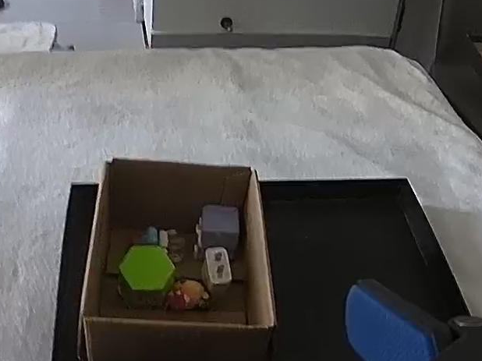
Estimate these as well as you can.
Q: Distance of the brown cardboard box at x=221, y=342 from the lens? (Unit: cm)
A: approx. 43.2 cm
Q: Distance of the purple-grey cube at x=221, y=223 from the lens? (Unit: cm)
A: approx. 57.8 cm
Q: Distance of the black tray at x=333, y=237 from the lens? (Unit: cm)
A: approx. 63.4 cm
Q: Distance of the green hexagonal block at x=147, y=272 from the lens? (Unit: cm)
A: approx. 52.0 cm
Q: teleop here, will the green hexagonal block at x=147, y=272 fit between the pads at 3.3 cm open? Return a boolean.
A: false
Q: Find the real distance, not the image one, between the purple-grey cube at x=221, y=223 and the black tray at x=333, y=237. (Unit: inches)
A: approx. 5.9 in
